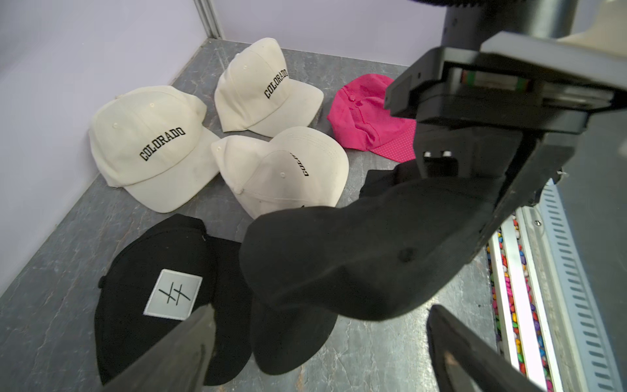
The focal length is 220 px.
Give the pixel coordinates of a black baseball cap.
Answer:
(339, 258)

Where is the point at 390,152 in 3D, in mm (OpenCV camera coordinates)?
(148, -75, 436)

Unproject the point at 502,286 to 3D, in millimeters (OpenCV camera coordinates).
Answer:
(280, 132, 331)

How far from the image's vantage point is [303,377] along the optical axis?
0.280m

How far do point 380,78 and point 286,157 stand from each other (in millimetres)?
288

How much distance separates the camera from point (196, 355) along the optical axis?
3.42 inches

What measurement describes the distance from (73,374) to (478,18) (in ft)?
1.693

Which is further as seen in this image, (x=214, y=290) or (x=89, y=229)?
(x=89, y=229)

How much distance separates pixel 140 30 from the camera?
1.584 feet

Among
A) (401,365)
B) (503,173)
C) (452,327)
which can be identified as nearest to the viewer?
(452,327)

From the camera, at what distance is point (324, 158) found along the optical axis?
16.02 inches

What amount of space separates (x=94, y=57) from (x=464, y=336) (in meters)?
0.640

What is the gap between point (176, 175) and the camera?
0.397m

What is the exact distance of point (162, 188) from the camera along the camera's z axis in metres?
0.390

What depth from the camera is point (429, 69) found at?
9.7 cm

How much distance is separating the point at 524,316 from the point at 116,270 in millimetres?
556

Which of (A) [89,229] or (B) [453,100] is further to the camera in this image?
(A) [89,229]

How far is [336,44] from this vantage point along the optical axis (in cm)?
59.3
